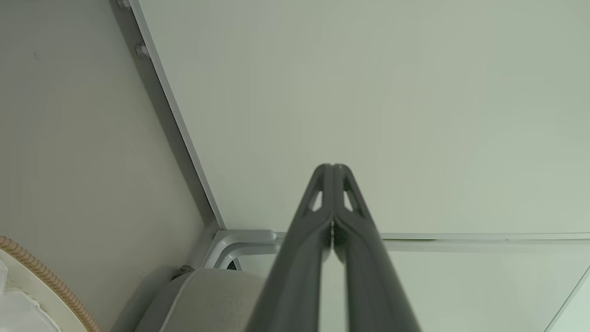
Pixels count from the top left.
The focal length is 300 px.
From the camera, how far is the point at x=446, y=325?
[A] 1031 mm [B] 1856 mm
A
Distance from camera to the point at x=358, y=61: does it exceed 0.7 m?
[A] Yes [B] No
B
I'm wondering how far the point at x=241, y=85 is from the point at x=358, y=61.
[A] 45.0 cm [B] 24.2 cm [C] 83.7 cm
B
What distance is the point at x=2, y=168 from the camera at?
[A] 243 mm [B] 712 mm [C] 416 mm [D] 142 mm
C
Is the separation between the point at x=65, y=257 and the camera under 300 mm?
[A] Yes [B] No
B
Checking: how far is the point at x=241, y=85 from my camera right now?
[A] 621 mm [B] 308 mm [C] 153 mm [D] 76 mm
A
